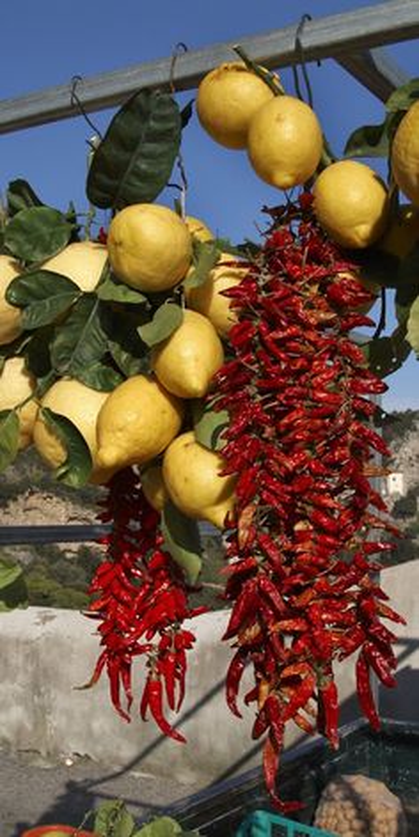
the string of red chili peppers at pixel (302, 492) observed depth ... 1.3 m
the string of red chili peppers at pixel (302, 492) span ... 0.5 m
longest extent of the metal hook at pixel (302, 61) ... 0.1 m
